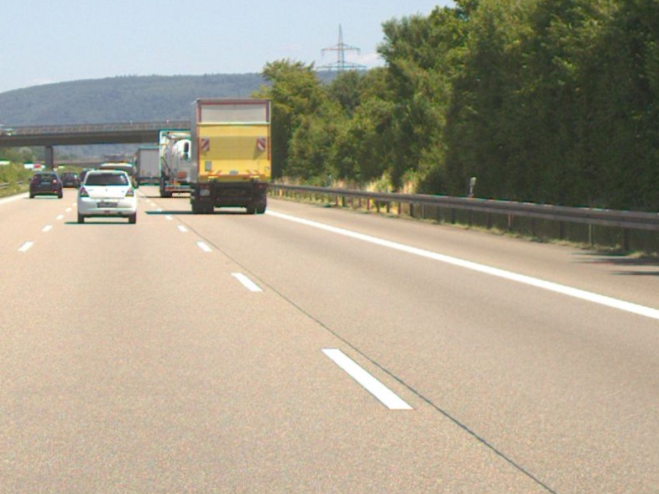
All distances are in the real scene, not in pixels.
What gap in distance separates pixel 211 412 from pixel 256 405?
0.38 meters

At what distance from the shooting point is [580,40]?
79.3m

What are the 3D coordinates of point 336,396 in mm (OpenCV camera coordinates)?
(43, 992, 19301)

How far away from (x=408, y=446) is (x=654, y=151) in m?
53.9

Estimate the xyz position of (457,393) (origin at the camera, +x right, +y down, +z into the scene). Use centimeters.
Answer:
(86, 99, 1961)

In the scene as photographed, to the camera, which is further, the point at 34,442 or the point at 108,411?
the point at 108,411

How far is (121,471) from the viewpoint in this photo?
14381mm

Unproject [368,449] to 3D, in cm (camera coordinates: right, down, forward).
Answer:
(21, 109, 1567)

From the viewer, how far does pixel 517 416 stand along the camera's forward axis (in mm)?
17928

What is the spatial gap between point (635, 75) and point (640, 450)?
183ft

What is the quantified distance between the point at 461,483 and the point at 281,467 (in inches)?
43.0

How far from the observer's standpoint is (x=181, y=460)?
14.9 meters

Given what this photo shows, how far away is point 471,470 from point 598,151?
64.1 meters

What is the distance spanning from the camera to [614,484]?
14.2m

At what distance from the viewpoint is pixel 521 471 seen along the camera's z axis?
14.6 meters

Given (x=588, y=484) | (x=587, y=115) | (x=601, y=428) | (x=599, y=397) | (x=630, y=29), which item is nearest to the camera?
(x=588, y=484)

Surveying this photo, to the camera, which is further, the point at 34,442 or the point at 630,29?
the point at 630,29

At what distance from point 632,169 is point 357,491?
5973 centimetres

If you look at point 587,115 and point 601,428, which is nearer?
point 601,428

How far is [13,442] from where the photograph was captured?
15.8 m

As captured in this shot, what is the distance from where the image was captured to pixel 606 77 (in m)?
76.1

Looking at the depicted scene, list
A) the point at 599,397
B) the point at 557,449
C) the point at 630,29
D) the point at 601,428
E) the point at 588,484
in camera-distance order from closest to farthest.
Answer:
the point at 588,484
the point at 557,449
the point at 601,428
the point at 599,397
the point at 630,29

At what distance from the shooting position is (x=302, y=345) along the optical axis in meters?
24.7
